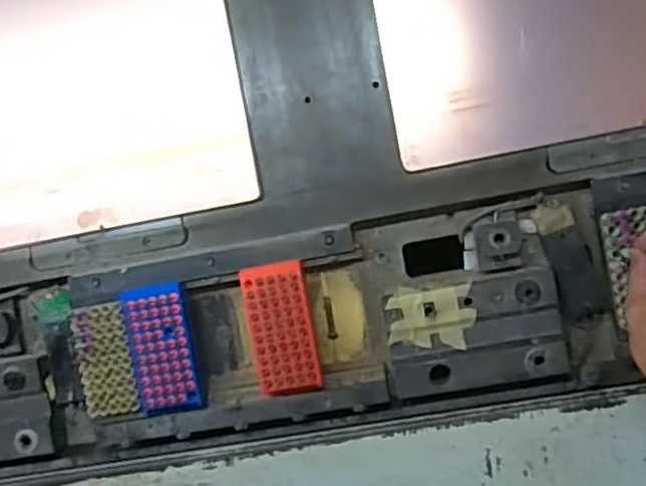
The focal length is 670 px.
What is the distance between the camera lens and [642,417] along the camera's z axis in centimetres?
52.2

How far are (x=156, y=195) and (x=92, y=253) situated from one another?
8.0cm

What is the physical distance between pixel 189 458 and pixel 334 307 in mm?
183

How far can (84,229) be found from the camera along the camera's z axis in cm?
61.4

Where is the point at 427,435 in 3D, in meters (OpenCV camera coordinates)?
(0.085, 0.155, 0.543)

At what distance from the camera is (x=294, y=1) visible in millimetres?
585

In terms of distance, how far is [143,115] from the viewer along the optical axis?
68.1 centimetres

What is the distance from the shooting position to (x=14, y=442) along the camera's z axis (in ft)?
2.07

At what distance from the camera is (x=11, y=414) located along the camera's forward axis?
632 millimetres

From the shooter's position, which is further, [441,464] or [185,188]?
[185,188]

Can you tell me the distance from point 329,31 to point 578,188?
0.838ft

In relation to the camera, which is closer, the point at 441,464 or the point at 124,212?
the point at 441,464

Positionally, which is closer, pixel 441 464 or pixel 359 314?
pixel 441 464

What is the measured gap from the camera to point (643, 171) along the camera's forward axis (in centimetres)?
56.2

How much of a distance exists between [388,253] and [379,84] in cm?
15.0

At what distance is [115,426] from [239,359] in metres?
0.13

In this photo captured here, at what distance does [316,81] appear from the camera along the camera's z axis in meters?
0.59

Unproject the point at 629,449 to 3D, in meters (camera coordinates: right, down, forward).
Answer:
(0.241, 0.162, 0.528)

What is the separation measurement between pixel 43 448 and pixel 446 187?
443 millimetres

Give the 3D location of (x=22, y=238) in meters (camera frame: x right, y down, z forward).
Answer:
(-0.276, -0.004, 0.617)

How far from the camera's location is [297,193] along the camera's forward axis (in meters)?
0.60
